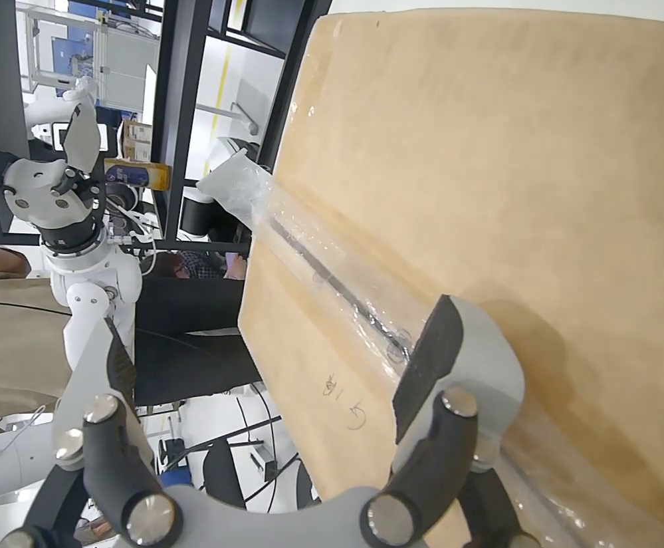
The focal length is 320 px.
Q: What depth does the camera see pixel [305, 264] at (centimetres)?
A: About 19.8 cm from the camera.
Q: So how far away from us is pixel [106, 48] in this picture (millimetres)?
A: 2841 mm or so.
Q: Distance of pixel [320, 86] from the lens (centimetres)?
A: Depth: 19.0 cm.
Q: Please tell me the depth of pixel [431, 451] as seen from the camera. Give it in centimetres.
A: The depth is 6.9 cm.
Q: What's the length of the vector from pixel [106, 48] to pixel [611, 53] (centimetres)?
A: Somewhere around 417.9 cm.
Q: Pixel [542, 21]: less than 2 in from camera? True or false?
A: false
